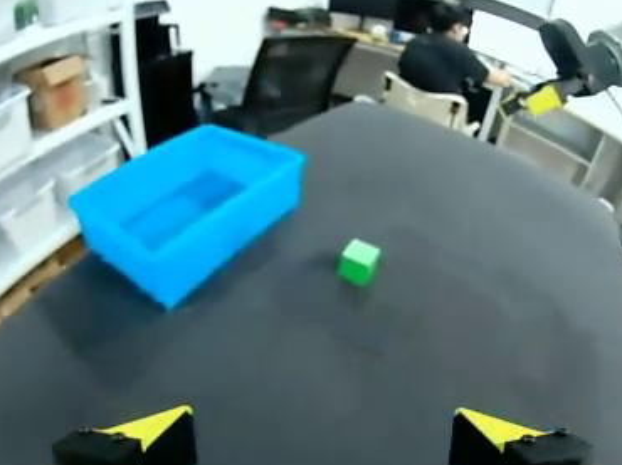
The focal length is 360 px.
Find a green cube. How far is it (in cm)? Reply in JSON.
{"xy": [358, 261], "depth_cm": 34.3}
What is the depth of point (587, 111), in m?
1.827
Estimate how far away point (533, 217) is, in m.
0.520
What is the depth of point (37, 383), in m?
0.231
